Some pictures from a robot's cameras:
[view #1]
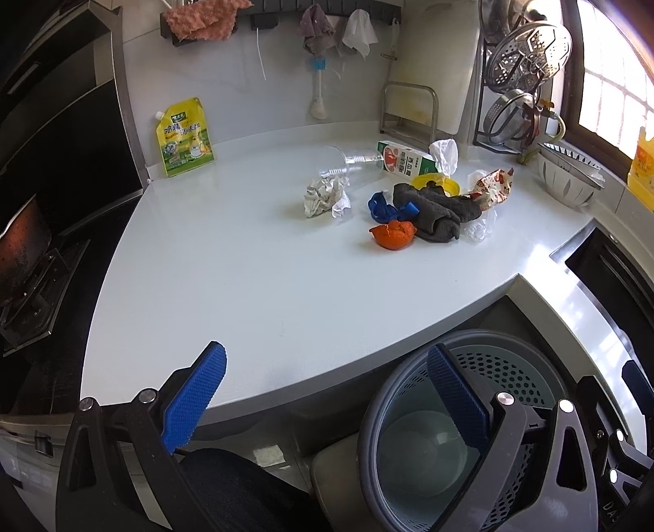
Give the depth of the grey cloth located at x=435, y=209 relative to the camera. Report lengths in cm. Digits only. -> 24.9
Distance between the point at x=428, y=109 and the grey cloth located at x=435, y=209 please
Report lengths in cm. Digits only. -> 39.5
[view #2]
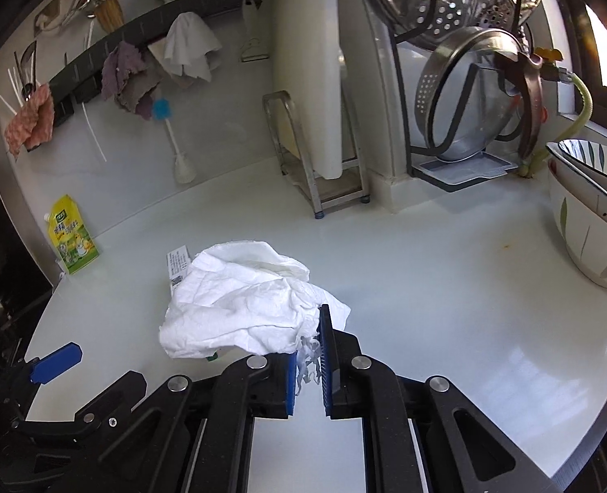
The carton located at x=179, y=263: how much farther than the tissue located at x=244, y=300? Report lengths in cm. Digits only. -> 11.8
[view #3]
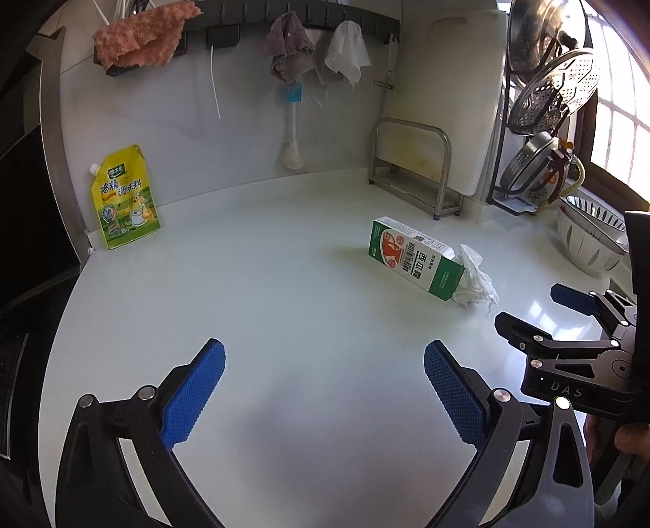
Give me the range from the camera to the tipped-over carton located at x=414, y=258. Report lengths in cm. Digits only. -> 27.2
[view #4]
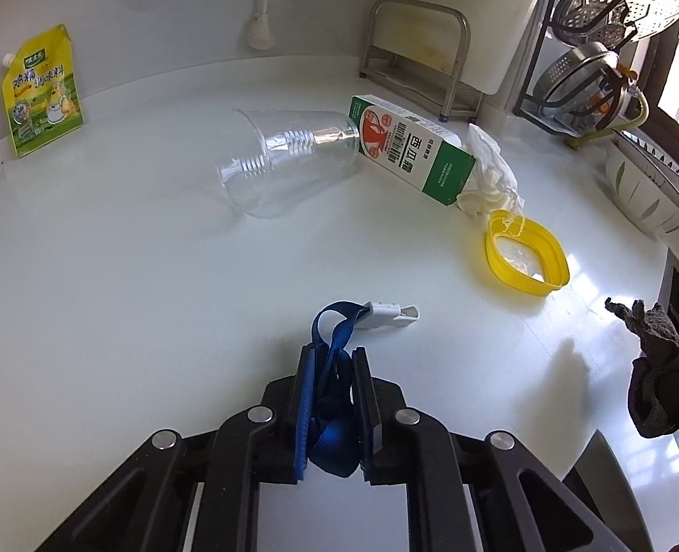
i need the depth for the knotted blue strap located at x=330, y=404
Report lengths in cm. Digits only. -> 10.5
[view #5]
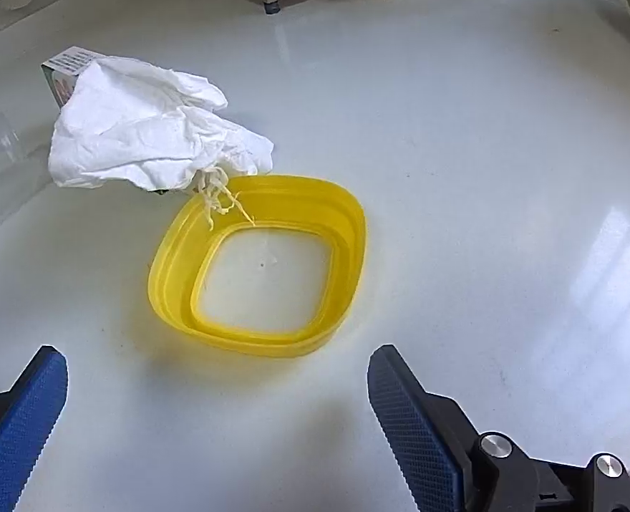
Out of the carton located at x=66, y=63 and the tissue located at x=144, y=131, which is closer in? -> tissue
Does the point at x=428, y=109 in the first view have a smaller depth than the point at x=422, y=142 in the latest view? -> Nope
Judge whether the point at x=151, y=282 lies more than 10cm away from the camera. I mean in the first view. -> Yep
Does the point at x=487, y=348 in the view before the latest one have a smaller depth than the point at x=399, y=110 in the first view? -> Yep
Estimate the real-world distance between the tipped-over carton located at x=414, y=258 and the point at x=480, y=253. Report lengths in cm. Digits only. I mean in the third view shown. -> 16.3
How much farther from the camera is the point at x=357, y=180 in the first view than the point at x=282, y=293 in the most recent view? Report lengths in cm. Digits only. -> 20.9
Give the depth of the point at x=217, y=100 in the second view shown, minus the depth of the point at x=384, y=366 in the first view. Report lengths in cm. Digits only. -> 15.6
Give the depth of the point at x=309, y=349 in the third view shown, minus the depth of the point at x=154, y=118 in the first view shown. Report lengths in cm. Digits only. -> -19.0
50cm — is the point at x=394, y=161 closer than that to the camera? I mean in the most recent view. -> Yep
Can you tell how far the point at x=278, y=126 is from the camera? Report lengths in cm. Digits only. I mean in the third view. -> 42.3
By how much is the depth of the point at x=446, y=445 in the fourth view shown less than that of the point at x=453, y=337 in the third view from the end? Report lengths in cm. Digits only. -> 15.4
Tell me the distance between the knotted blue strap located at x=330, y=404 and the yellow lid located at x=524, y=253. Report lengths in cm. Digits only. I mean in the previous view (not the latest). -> 20.1
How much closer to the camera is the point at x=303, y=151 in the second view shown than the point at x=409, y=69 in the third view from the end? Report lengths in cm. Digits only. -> 9.7
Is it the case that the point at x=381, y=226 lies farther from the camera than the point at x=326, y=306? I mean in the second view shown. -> Yep
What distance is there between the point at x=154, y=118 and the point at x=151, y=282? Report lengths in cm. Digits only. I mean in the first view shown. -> 46.5
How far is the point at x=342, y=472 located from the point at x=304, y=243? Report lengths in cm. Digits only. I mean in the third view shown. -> 28.8
